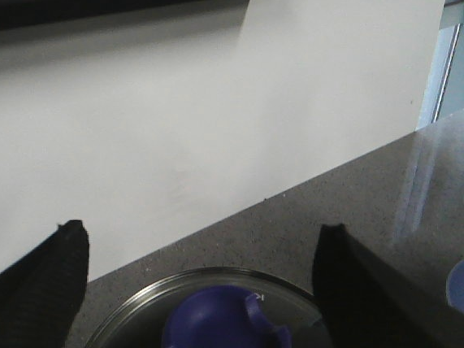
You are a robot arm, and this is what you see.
Quick one: lateral offset from the jaws to the blue bowl at (x=223, y=315)? Report lengths in cm. Answer: right: 1.0cm
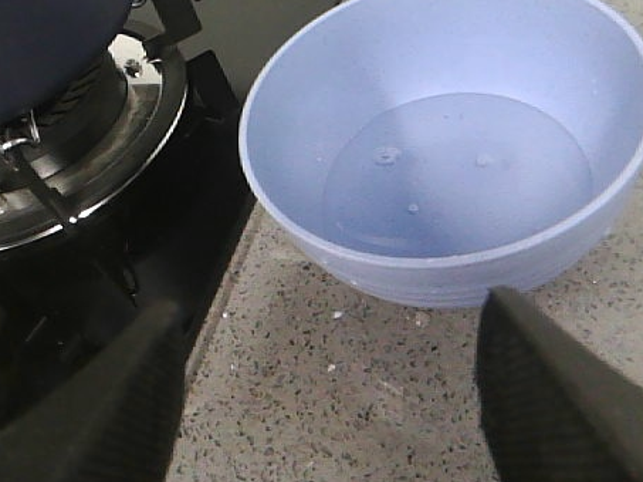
Quick one: lateral offset from the jaws to the light blue bowl at (x=446, y=138)? Report lengths in cm. Answer: right: 5.3cm
